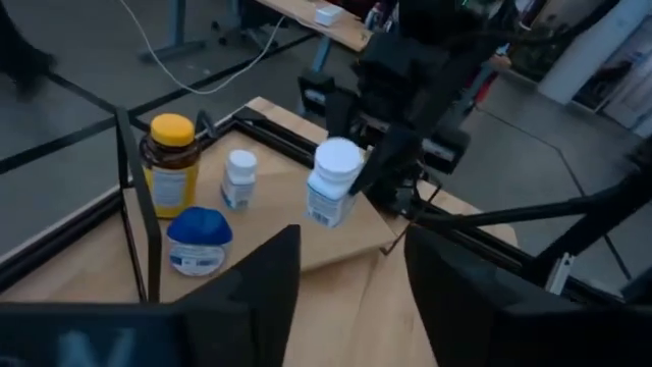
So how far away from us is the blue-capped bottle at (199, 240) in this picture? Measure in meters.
0.36 metres
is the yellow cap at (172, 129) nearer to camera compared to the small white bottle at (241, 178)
yes
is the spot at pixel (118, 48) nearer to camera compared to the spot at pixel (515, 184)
yes
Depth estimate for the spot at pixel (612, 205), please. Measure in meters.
0.56 metres
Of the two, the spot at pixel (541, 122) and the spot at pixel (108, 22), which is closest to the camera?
the spot at pixel (108, 22)
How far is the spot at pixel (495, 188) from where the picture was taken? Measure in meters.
2.87 metres
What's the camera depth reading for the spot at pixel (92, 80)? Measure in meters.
2.22 metres
